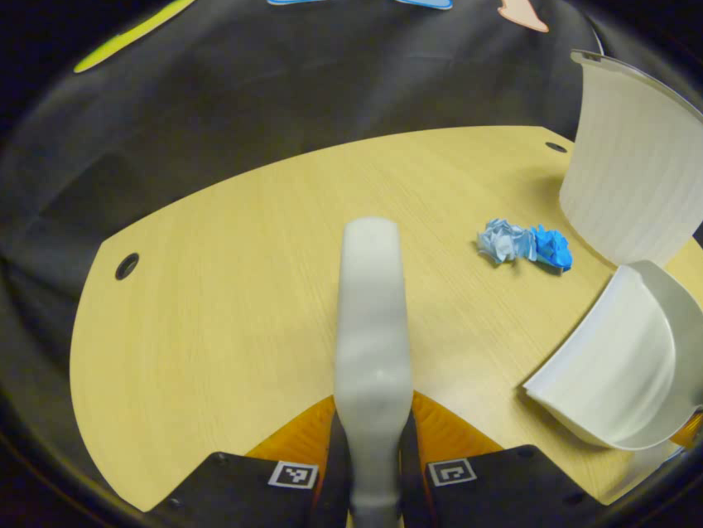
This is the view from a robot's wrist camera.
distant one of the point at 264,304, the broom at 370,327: the point at 264,304
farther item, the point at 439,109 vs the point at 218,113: the point at 439,109
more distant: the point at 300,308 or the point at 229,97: the point at 229,97
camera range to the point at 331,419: 105 mm
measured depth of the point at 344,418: 100 mm
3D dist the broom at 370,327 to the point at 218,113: 483 mm
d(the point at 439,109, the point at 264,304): 555 mm
